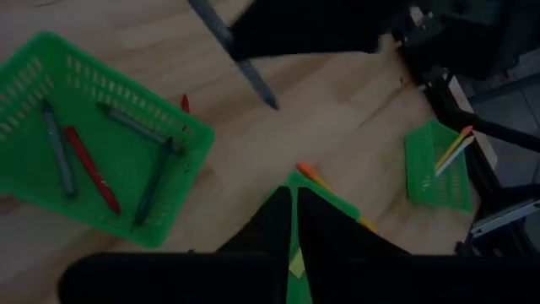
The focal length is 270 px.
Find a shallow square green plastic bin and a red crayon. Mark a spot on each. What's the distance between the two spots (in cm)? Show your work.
Shallow square green plastic bin: pixel (49, 72), depth ≈ 22.4 cm
Red crayon: pixel (81, 152), depth ≈ 23.9 cm
Gap across the image ≈ 6.9 cm
Depth gap = 23.9 − 22.4 = 1.5 cm
Total distance = √(gap across the image² + depth gap²) = √(6.9² + 1.5²) = 7.1 cm
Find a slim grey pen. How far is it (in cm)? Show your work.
Pixel: (53, 131)
Edges: (44, 100), (72, 197)
Span in pixels = √((72 − 44)² + (197 − 100)²) = 101 px
Real span ≈ 8.8 cm
Distance = focal length × real span / span in pixels = 270 × 8.8 / 101 = 23.5 cm
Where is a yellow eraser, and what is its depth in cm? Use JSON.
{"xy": [297, 268], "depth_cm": 32.9}
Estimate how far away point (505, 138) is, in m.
0.550
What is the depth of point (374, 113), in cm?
49.0
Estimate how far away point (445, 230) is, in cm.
53.1
